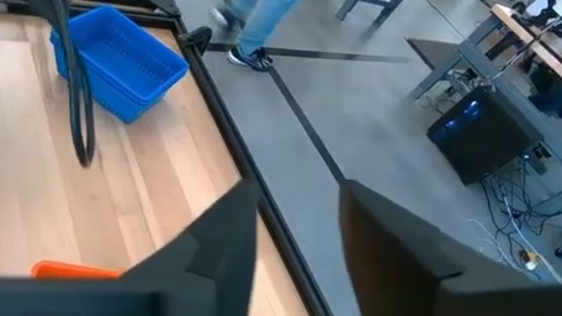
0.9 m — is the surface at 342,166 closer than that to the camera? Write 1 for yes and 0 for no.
0

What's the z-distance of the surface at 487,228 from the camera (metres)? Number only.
2.658

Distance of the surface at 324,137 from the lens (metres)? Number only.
2.304

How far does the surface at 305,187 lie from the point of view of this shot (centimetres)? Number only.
197.2

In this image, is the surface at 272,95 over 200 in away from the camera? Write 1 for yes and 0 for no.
0

